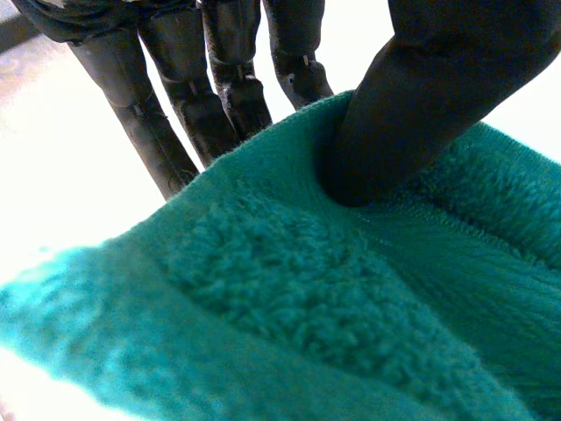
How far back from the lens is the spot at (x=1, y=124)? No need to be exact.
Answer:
Depth: 0.98 metres.
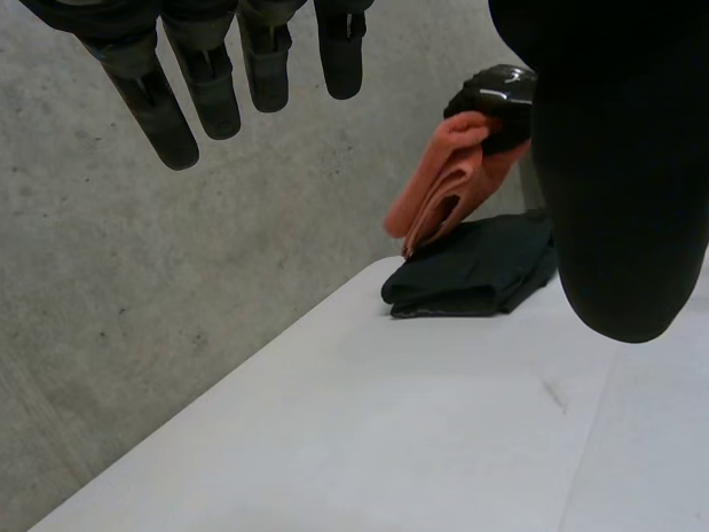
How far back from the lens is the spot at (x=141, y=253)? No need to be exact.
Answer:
Depth: 0.64 metres.
